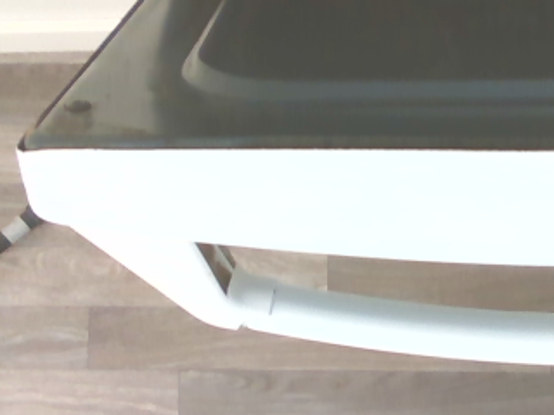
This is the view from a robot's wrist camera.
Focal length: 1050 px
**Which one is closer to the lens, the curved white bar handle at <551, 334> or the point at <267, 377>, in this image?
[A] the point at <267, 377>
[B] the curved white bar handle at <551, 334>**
B

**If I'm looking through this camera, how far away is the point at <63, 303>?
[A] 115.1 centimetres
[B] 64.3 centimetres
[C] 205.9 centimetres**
A

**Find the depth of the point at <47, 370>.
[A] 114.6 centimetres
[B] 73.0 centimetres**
A

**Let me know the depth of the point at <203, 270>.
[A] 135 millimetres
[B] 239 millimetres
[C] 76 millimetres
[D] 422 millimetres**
D

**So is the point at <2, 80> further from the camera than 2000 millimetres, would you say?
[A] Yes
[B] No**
B

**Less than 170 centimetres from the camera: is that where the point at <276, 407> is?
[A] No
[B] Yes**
B

